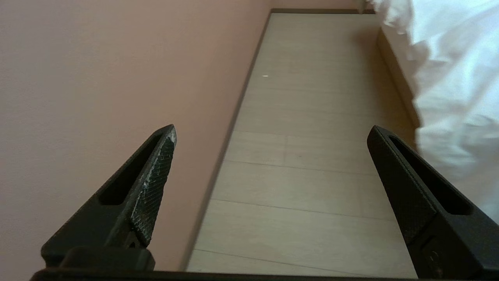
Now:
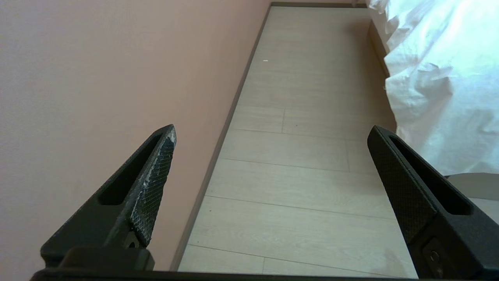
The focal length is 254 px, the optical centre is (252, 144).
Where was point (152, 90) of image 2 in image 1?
[108, 161]
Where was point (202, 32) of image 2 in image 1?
[185, 62]
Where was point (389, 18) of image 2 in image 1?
[413, 42]
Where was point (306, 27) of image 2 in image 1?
[309, 37]
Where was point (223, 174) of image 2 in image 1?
[216, 220]
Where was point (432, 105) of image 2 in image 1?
[483, 169]
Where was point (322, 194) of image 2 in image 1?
[332, 247]
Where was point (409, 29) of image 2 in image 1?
[446, 63]
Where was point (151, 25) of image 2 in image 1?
[103, 76]
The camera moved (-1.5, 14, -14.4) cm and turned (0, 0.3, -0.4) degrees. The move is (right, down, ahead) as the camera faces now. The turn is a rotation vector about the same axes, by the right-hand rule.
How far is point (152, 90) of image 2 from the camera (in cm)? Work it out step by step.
In image 1: (108, 161)
Lens distortion: small
Without the rotation = (108, 161) rotated by (0, -0.3, 0.4) degrees = (106, 160)
Shift in y = 160 - 90 = 70 px
Pixels from centre = 160 - 144 = 16 px
Depth = (focal length * move down - pixels from centre * move ahead) / shift = (254 * 14 - 16 * (-14.4)) / 70 = (3556 - (-230.4)) / 70 = 3786.4 / 70 = 54.1 cm
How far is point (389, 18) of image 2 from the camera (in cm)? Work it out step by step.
In image 1: (413, 42)
Lens distortion: small
Without the rotation = (413, 42) rotated by (0, -0.3, 0.4) degrees = (412, 43)
Shift in y = 43 - 18 = 25 px
Pixels from centre = 43 - 144 = -101 px
Depth = (focal length * move down - pixels from centre * move ahead) / shift = (254 * 14 - (-101) * (-14.4)) / 25 = (3556 - 1454.4) / 25 = 2101.6 / 25 = 84.1 cm
